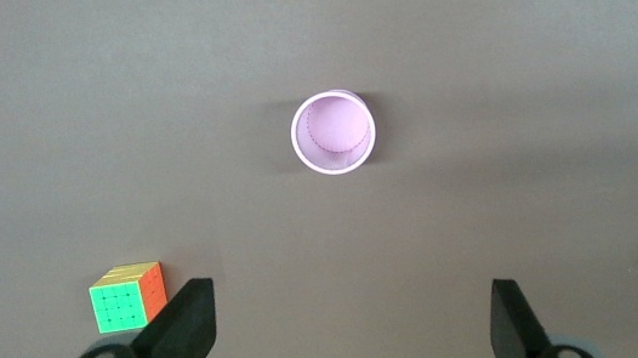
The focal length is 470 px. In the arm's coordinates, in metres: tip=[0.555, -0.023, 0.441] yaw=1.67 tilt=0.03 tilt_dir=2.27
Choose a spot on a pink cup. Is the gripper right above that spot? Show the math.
Pink cup: pixel (334, 131)
Going straight down, the gripper lands at: (368, 154)
Gap right in the picture ≈ -0.042 m
Gap up in the picture ≈ 0.032 m
Picture right, in the arm's axes = (cos(yaw), sin(yaw)) = (cos(1.67), sin(1.67)) = (-0.099, 0.995)
Picture up, in the arm's axes = (-sin(yaw), cos(yaw)) = (-0.995, -0.099)
Move = gap right × picture right + gap up × picture up = -0.042 × (-0.099, 0.995) + 0.032 × (-0.995, -0.099) = (-0.028, -0.045) m
Goal = tip + move = (0.555, -0.023) + (-0.028, -0.045) = (0.527, -0.068) m
Distance to move = √((-0.028)² + (-0.045)²) = 0.053 m
Lined up (within 0.02 m)? 0.053 ≥ 0.02, so no
